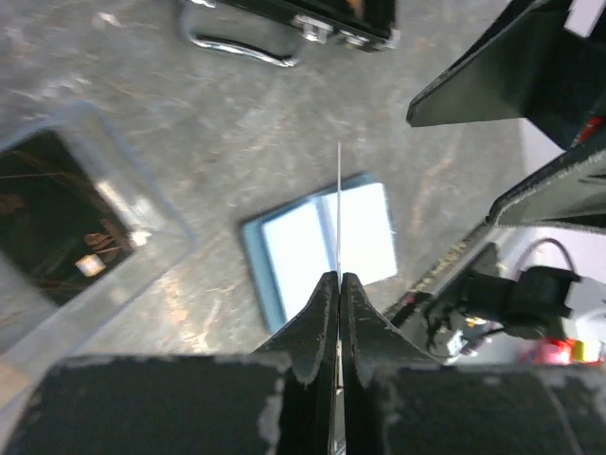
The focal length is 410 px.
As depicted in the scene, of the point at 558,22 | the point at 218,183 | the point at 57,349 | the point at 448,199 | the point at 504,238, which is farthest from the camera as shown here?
the point at 504,238

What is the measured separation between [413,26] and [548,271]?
13.17 inches

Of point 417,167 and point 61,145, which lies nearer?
point 61,145

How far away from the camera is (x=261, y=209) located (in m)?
0.35

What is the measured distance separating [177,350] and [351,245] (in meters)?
0.18

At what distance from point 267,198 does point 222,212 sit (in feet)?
0.14

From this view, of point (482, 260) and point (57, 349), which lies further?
point (482, 260)

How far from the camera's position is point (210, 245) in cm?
32.0

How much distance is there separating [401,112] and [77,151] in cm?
32.4

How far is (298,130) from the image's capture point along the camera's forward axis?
0.36 metres

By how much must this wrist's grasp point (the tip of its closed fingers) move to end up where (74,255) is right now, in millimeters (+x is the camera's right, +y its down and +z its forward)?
(-147, -3, 106)

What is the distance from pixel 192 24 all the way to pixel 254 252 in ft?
0.56

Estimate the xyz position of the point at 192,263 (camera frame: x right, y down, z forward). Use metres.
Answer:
(-0.080, 0.026, 0.313)

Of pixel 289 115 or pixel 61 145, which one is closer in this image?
pixel 61 145

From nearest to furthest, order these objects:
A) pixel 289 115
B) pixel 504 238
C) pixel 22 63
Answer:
pixel 22 63, pixel 289 115, pixel 504 238

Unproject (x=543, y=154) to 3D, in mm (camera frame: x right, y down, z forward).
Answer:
(421, -129, 677)

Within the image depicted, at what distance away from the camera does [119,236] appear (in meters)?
0.27

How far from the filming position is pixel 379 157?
0.43 metres

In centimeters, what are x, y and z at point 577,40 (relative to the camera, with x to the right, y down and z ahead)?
(13.5, -9.2, 18.7)

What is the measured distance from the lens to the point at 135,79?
0.908ft

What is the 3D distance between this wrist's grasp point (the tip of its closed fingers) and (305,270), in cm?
21.8

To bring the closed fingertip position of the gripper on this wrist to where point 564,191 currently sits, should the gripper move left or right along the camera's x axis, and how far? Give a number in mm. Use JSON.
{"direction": "right", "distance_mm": 85}

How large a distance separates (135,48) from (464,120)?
0.693 ft

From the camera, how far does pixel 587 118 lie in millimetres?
187

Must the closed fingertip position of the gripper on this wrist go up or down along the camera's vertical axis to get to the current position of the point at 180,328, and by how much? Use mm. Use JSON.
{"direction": "down", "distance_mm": 55}

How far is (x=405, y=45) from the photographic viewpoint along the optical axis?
44.7cm

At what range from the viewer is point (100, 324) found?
27.7 cm
